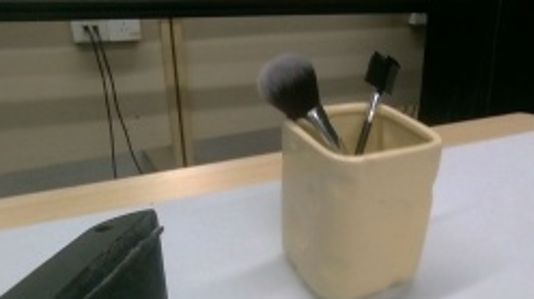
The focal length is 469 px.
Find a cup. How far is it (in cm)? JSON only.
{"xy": [360, 207], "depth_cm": 26.5}
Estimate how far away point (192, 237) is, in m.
0.36
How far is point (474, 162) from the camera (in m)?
0.52
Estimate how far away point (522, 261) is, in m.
0.36
